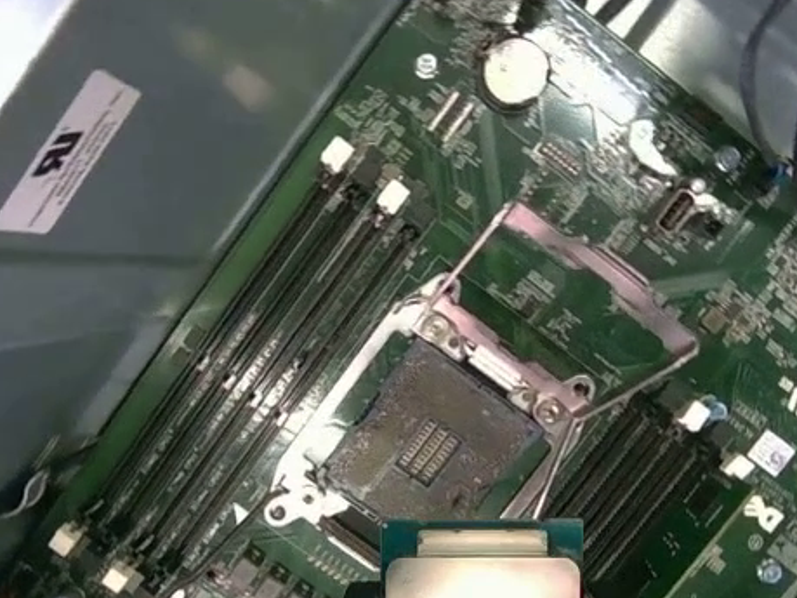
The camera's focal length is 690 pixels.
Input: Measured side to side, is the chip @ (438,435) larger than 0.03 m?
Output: Yep
